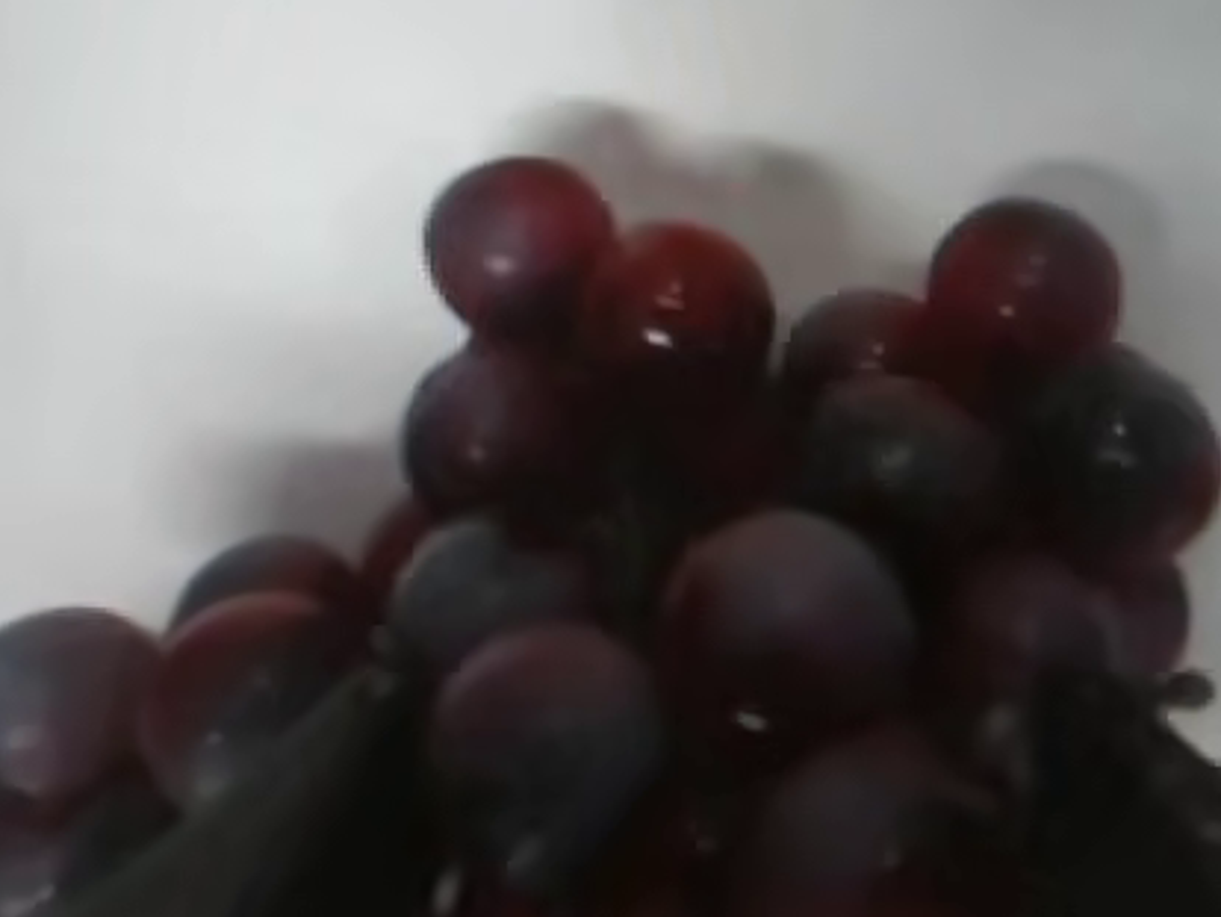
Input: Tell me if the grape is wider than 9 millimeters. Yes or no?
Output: yes
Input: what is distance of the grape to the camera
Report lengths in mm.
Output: about 114 millimeters
